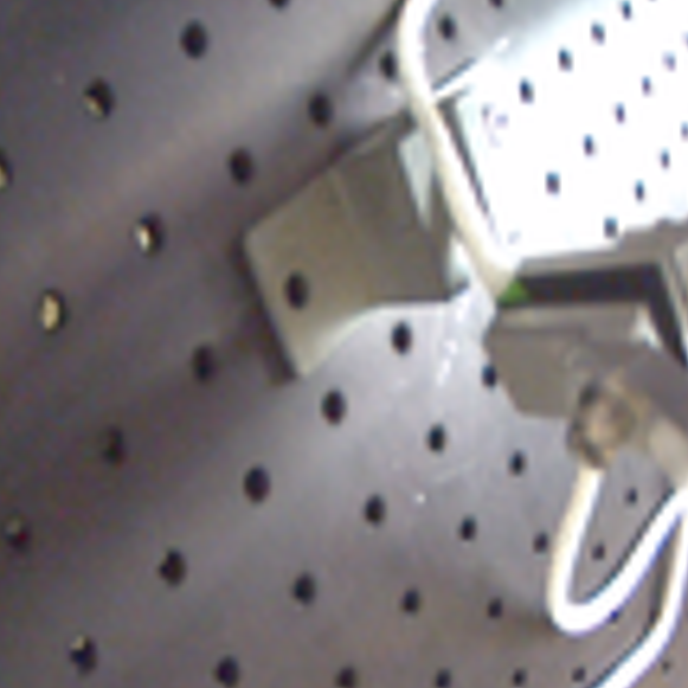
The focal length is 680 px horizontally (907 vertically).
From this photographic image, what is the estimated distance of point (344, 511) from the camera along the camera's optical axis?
0.17 metres

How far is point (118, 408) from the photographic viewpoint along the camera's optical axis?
14.1cm

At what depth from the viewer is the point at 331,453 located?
17.0 cm

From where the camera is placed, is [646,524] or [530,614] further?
[646,524]

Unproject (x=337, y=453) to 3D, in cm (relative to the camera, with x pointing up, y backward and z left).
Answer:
(-2.1, -17.2, 0.2)

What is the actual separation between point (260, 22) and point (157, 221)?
0.04 metres

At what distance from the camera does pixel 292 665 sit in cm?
16.6

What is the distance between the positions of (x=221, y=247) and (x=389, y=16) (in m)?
0.07

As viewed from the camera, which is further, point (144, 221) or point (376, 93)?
point (376, 93)

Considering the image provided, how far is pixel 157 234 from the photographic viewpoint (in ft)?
0.48

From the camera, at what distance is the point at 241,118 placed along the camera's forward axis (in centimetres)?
15.4

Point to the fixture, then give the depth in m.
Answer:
[350,253], 0.167 m

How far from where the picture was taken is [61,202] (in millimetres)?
132

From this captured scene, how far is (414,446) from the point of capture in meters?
0.18

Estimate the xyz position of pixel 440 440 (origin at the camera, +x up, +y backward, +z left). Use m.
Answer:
(-0.021, -0.192, -0.028)

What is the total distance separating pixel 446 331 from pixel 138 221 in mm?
89

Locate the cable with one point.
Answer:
(440,144)

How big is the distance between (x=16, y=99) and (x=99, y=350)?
0.04 meters

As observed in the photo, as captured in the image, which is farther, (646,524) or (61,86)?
(646,524)
